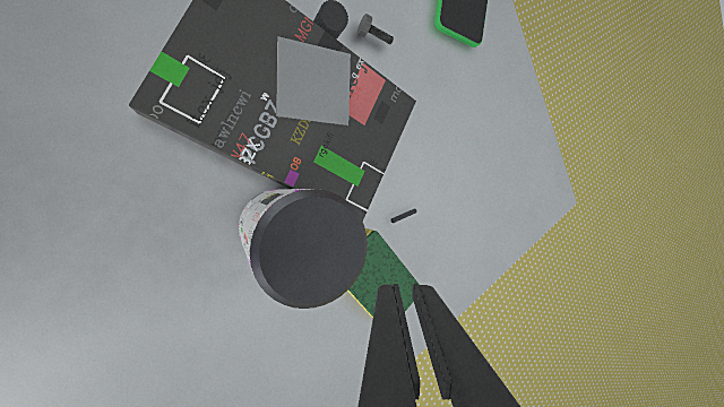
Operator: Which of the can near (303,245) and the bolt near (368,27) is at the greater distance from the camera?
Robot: the bolt
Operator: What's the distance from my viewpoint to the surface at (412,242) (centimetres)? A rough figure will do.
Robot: 33 cm
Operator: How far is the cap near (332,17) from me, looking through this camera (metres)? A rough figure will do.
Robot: 0.25 m
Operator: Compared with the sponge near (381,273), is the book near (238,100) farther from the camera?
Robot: no
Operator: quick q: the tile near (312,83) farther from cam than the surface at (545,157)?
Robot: no
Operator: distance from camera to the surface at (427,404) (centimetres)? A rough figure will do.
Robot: 149 cm
